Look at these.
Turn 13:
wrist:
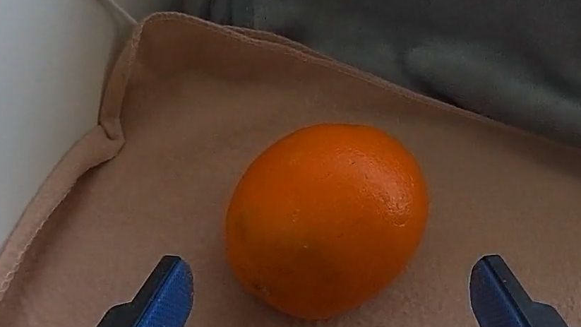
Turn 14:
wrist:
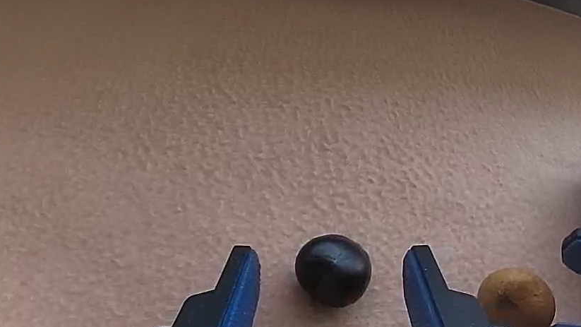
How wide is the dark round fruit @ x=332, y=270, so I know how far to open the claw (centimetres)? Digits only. 2.4
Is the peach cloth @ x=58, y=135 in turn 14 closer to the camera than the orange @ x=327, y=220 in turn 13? no
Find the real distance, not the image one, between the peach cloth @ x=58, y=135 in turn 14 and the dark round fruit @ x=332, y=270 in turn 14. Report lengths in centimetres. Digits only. 11.8
